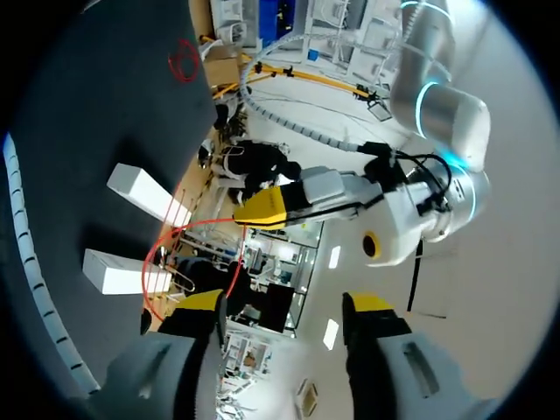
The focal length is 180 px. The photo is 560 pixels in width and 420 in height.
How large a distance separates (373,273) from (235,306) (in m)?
2.104

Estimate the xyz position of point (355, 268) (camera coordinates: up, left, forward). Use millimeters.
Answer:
(-1033, -1354, 3243)

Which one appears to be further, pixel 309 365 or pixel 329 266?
pixel 329 266

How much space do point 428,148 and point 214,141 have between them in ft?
9.024

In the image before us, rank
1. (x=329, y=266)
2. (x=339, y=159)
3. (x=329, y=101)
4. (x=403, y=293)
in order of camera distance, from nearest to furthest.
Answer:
(x=403, y=293) → (x=329, y=101) → (x=339, y=159) → (x=329, y=266)

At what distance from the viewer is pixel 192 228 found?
220.5 cm

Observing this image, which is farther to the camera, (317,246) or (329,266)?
(317,246)

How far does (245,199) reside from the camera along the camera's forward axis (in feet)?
11.381

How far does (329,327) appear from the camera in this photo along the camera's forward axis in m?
3.331

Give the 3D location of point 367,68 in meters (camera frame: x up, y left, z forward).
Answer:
(1.265, -0.716, 1.111)

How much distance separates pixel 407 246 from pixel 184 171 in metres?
0.696

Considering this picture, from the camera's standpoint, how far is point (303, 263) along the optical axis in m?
6.026

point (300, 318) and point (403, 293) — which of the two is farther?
point (300, 318)

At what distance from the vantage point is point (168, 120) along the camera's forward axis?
0.418 meters

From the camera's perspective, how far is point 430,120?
16.9cm

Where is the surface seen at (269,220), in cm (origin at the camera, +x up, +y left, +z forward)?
(-0.6, 1.3, 15.8)

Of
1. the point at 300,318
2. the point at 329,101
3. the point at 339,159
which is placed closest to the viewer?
the point at 329,101

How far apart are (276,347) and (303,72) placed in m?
5.449

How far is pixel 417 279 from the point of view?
1.477m

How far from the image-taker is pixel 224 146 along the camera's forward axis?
240.8 centimetres

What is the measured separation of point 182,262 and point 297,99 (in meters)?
2.460

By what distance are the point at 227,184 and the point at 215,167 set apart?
0.970ft

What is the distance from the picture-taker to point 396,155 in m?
0.159
